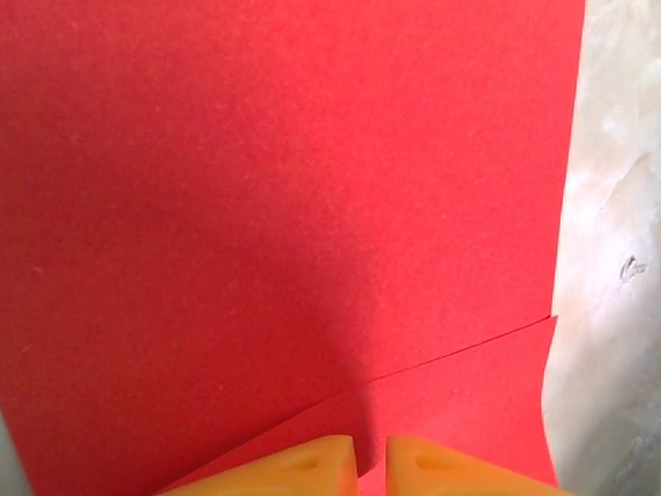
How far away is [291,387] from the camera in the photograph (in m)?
0.081

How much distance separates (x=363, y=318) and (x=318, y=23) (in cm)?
4.4

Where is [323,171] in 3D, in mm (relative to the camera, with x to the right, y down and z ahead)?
(-1, -11, 75)

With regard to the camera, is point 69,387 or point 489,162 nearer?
point 69,387

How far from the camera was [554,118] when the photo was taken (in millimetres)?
103

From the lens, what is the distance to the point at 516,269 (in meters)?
0.107

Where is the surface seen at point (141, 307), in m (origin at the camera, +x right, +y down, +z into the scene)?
(-0.023, 0.007, 0.065)

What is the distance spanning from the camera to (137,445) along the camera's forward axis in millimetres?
69

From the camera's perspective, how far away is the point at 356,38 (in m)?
0.073

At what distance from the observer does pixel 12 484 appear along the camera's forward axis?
0.206 feet

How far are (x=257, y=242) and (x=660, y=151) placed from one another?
0.114m

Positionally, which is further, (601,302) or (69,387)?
(601,302)

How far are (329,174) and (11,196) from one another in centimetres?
3.8

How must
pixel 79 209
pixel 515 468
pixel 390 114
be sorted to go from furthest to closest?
pixel 515 468
pixel 390 114
pixel 79 209

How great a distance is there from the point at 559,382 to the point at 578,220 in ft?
0.138

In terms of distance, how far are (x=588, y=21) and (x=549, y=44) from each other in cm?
1.3

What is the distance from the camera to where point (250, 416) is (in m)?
0.078

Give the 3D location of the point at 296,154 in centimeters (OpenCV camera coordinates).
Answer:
(-0.4, -1.2, 7.2)

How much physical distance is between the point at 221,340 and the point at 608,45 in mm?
97

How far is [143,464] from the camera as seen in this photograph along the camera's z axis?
7.0 centimetres

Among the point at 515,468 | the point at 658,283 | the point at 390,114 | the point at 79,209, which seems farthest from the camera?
the point at 658,283

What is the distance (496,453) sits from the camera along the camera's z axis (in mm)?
119
